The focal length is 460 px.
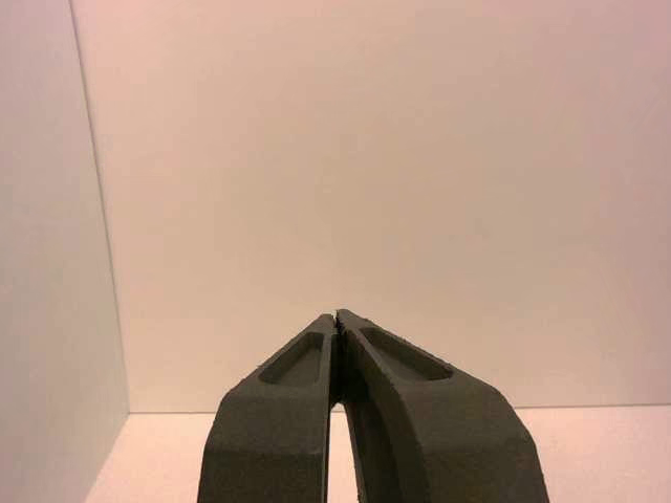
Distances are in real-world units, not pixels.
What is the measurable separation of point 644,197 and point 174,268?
545mm

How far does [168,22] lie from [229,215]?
20.4 centimetres

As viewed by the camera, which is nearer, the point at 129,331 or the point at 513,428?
the point at 513,428

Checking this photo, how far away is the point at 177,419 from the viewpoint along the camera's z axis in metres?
0.56

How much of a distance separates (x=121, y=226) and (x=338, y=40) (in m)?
0.31

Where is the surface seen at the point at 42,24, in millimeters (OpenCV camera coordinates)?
(-264, -205, 389)

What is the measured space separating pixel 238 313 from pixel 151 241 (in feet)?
0.44

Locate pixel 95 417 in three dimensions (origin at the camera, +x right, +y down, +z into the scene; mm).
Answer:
(-262, 182, 477)

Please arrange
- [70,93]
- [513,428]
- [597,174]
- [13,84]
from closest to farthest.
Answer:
1. [513,428]
2. [13,84]
3. [70,93]
4. [597,174]

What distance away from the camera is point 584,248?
55.3cm

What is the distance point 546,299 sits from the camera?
0.57 metres

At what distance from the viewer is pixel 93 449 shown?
1.552 feet

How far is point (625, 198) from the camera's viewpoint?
0.54 metres

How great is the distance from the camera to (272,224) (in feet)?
1.69

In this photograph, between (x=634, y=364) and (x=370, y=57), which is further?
(x=634, y=364)

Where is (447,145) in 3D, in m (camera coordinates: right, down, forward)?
(0.120, -0.116, 0.503)

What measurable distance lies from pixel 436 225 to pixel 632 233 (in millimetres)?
231

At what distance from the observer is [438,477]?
0.226ft

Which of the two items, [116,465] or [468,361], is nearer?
[116,465]

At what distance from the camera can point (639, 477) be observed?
51.6 centimetres

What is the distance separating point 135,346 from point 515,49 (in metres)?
0.55

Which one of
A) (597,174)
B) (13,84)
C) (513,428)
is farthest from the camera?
(597,174)

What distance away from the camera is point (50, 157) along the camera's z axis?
0.40 metres
